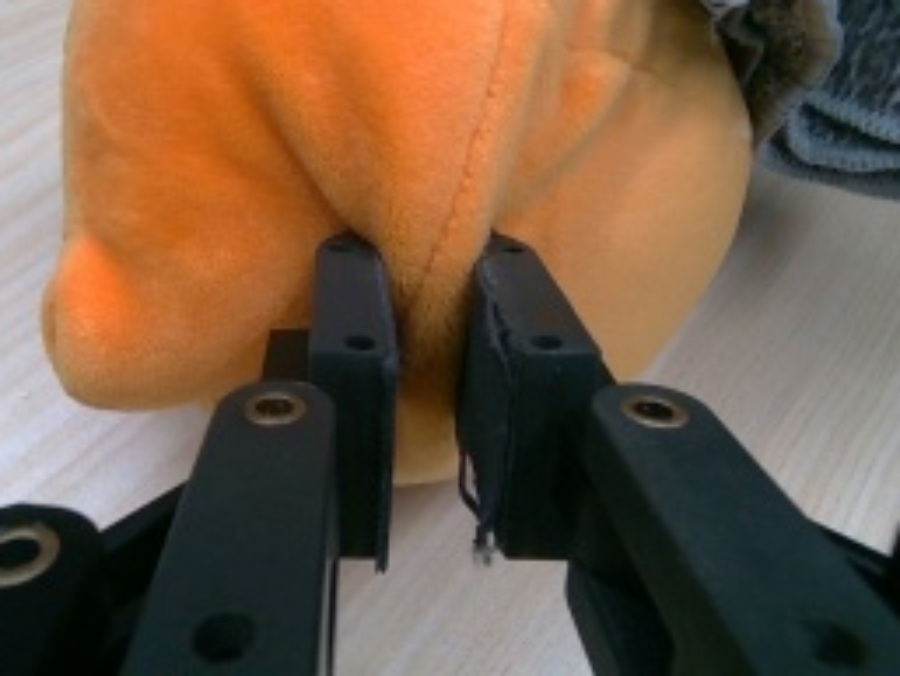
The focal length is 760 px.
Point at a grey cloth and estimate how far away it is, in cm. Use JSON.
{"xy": [866, 33], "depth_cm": 14.9}
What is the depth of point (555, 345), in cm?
7.9
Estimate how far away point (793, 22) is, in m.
0.131
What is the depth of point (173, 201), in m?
0.103
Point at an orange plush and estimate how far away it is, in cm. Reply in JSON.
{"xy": [393, 54], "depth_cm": 9.0}
